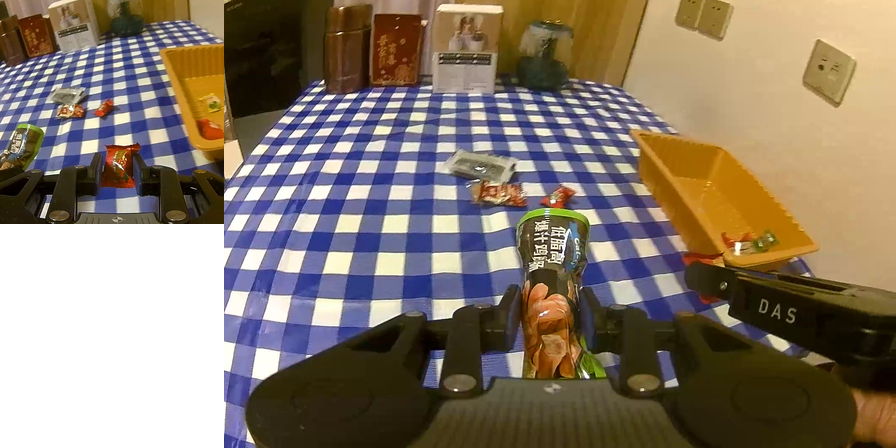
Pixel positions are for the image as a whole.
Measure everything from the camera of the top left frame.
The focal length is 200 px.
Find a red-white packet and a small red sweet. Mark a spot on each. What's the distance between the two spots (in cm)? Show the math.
Red-white packet: pixel (70, 110), depth ≈ 38.0 cm
Small red sweet: pixel (103, 108), depth ≈ 36.2 cm
Gap across the image ≈ 6.7 cm
Depth gap = 38.0 − 36.2 = 1.8 cm
Straight-line distance = √(gap across the image² + depth gap²) = √(6.7² + 1.8²) = 6.9 cm
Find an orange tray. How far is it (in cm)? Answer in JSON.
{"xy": [178, 65], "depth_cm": 39.9}
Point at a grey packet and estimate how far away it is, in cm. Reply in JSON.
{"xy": [67, 94], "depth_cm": 41.5}
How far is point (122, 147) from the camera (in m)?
0.15
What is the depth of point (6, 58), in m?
0.69
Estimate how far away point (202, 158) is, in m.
0.25
